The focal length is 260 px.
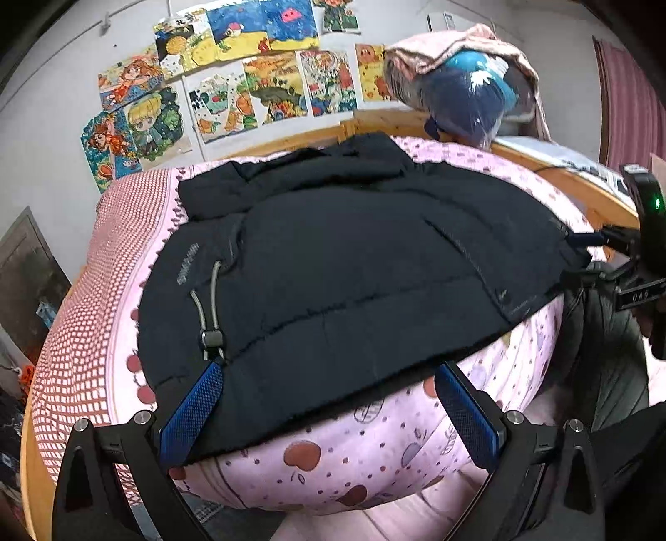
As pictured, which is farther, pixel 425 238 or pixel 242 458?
pixel 425 238

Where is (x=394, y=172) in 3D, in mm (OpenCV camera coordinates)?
(103, -181, 366)

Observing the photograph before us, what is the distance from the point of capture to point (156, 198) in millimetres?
415

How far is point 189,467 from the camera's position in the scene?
0.279 ft

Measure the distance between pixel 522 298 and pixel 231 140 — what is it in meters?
1.18

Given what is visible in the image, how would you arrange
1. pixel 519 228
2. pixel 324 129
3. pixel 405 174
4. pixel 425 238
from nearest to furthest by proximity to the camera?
pixel 425 238 → pixel 519 228 → pixel 405 174 → pixel 324 129

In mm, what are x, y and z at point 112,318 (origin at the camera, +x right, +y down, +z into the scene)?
(-181, 26, 155)

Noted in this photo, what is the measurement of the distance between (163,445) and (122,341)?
0.12 metres

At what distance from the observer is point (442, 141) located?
0.64 m

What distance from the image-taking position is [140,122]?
686 mm

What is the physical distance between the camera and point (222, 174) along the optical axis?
0.46m

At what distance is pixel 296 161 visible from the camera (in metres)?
0.45

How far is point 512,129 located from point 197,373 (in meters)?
1.09

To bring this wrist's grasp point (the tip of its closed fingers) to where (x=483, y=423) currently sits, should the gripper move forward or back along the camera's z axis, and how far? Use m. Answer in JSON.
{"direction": "back", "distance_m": 0.069}

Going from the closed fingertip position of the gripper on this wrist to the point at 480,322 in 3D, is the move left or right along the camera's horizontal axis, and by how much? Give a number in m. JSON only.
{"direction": "right", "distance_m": 0.085}

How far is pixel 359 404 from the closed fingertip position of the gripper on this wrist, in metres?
0.03

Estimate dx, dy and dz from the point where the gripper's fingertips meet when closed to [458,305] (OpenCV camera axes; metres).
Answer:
(0.071, -0.025, -0.002)

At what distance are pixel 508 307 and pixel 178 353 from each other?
198mm

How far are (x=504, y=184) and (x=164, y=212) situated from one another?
1.786 ft

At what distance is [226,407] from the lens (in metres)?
0.10

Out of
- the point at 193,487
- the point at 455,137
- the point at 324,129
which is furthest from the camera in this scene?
the point at 324,129

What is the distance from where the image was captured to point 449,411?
8.7 centimetres

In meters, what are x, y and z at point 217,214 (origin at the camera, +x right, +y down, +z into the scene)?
(-0.148, -0.096, 0.307)

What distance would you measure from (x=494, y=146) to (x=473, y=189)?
51.9cm

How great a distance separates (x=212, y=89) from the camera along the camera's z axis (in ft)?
2.50

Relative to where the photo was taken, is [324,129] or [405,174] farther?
[324,129]

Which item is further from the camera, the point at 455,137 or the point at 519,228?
the point at 455,137
